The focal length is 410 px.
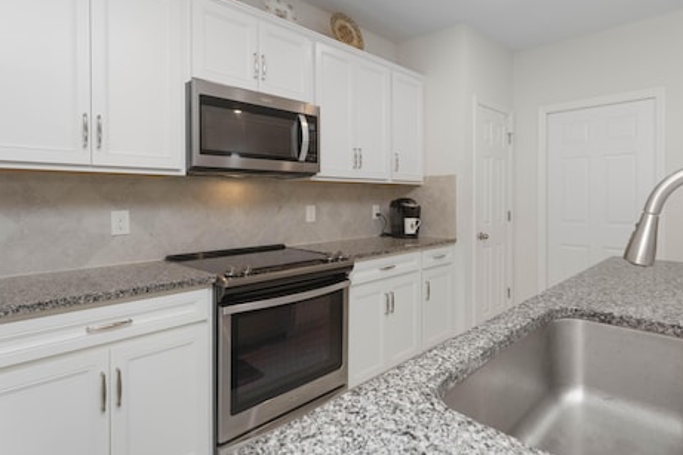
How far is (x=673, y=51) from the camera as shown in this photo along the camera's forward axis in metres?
2.77

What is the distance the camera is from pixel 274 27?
2382 mm

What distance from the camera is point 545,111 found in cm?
353

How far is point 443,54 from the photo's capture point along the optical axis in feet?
10.7

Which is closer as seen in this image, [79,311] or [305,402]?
[79,311]

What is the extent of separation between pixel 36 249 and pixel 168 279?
657 mm

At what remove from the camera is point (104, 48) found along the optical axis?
6.05ft

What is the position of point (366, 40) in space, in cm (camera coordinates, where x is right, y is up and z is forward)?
(23, 158, 337)

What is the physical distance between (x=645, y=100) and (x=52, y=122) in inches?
150

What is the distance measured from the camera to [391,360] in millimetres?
2721

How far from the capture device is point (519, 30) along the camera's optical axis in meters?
3.22

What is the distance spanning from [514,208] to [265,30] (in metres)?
2.71

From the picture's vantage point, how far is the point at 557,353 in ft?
3.47

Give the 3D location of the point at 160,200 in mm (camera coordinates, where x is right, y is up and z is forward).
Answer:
(-965, 150, 2324)

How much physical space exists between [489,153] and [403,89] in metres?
0.96

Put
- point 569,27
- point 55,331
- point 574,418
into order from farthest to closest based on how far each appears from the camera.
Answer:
point 569,27, point 55,331, point 574,418

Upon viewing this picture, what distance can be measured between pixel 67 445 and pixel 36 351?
353mm

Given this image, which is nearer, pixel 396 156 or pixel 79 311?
pixel 79 311

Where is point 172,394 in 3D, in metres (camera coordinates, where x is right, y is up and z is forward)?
(-0.68, -0.68, 1.77)

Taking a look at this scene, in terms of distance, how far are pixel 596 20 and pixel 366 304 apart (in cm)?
284

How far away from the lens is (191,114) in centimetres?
206

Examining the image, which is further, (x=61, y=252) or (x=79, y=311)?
(x=61, y=252)

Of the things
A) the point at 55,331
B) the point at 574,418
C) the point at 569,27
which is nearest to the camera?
the point at 574,418
